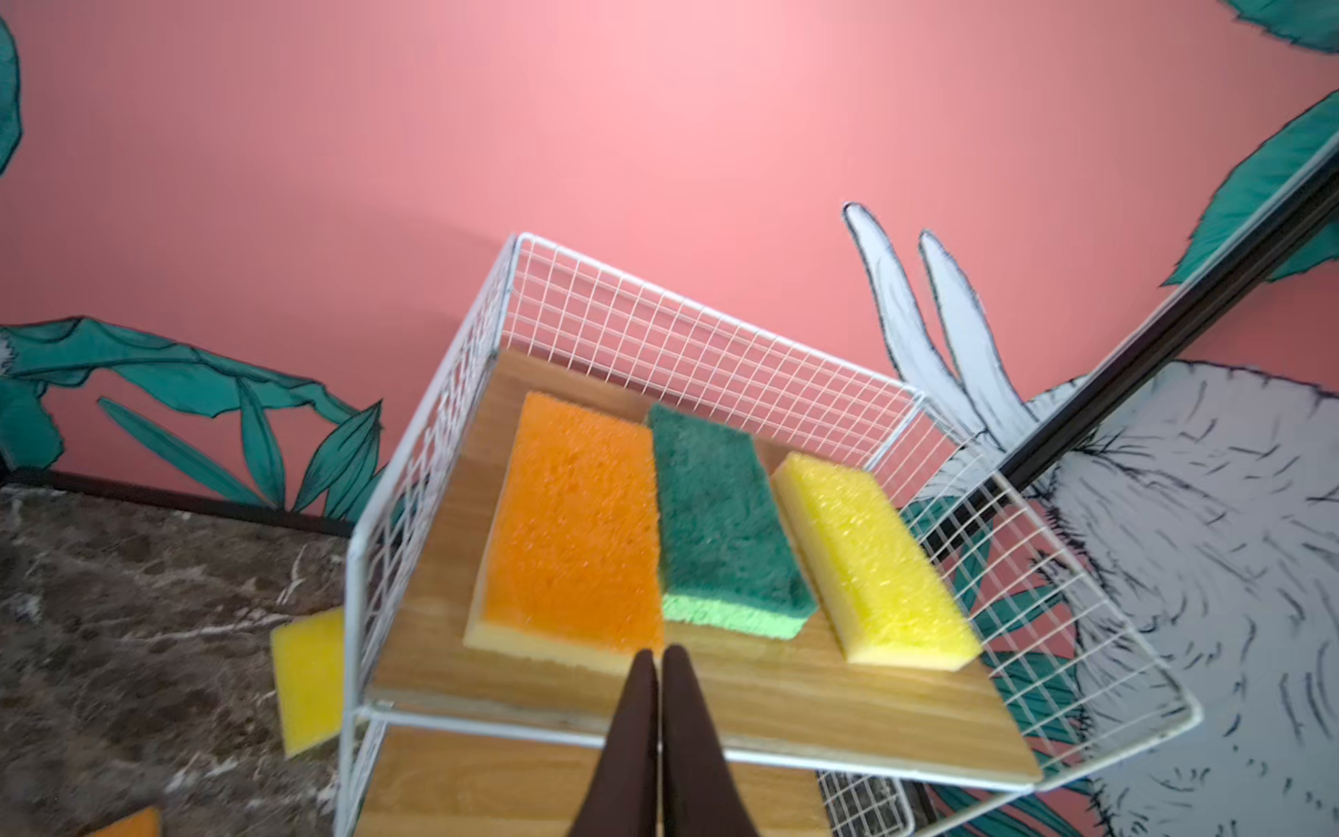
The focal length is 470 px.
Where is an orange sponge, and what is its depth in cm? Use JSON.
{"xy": [565, 588], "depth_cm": 16.5}
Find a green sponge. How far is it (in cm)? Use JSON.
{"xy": [732, 582], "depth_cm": 19.7}
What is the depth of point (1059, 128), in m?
0.452
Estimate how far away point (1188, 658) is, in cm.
49.2
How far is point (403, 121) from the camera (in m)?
0.388
